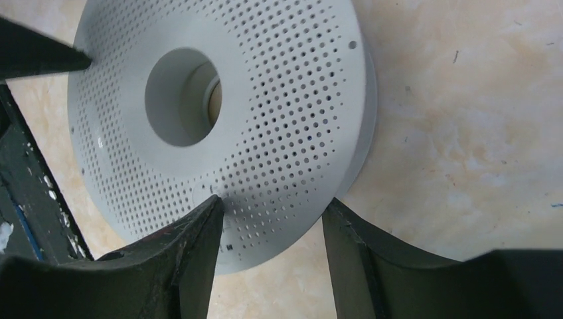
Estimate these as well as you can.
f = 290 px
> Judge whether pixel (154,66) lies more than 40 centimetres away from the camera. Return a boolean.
false
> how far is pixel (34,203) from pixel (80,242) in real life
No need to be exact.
Approximately 8 centimetres.
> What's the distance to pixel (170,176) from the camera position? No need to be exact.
Looks like 16 centimetres.
